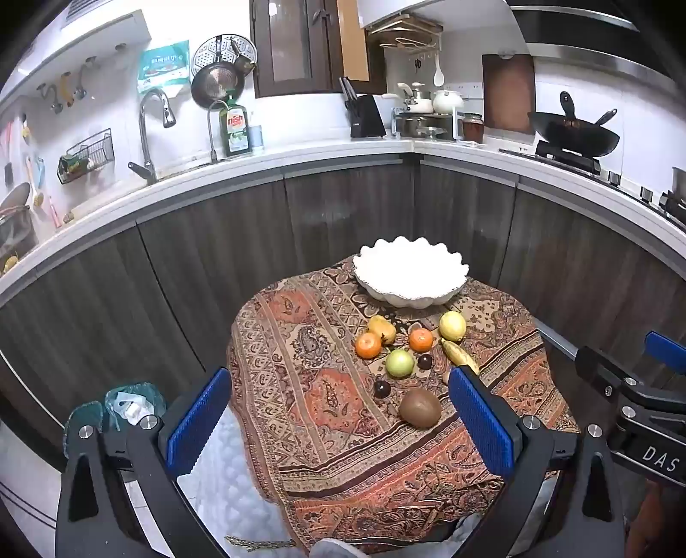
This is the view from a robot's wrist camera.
the surface at (539, 393) or the surface at (497, 438) in front = the surface at (497, 438)
the surface at (504, 176)-the surface at (382, 456) closer to camera = the surface at (382, 456)
farther object (the surface at (322, 65) | the surface at (471, 332)) = the surface at (322, 65)
the surface at (392, 402) range from camera = 39 centimetres
true distance the surface at (322, 65) to the surface at (539, 393) = 151 centimetres
